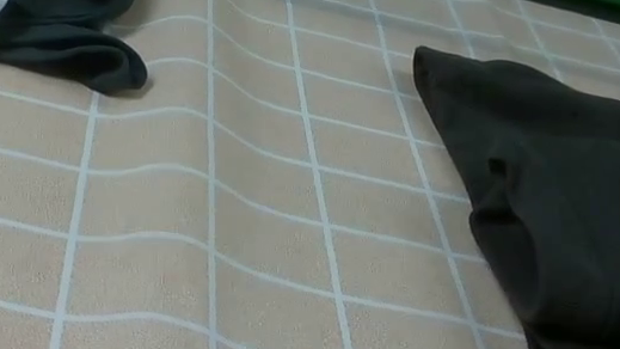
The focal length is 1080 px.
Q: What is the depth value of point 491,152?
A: 423mm
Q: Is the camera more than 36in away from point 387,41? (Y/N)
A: N
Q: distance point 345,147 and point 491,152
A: 62mm
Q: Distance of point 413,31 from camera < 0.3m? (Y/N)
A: N
